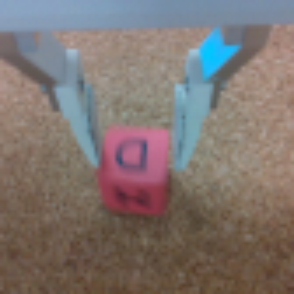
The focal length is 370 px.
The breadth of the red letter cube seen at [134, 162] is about 3.3 cm.
